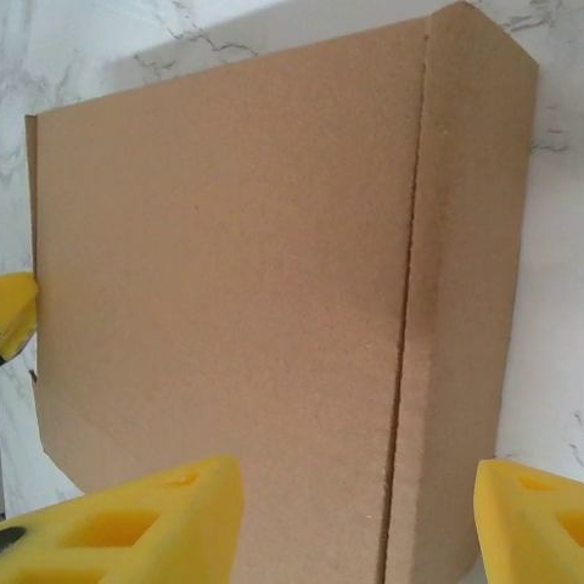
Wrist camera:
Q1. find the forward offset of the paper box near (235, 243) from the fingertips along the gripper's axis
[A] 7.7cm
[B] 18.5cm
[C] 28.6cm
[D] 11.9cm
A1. A

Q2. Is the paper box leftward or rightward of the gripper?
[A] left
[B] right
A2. A

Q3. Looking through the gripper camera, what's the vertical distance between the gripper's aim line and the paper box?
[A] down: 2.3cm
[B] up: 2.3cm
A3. B

